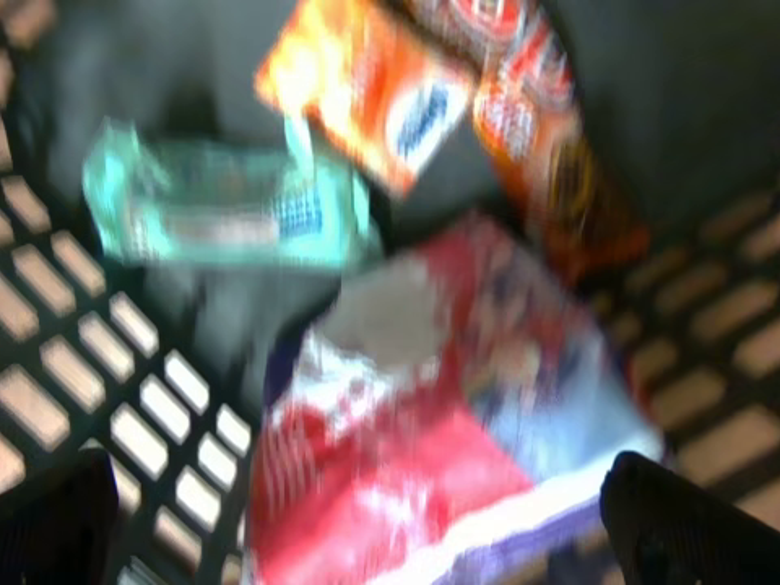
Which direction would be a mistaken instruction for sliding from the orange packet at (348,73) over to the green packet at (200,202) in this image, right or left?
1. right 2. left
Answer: 1.
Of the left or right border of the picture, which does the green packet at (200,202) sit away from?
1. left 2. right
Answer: 2.
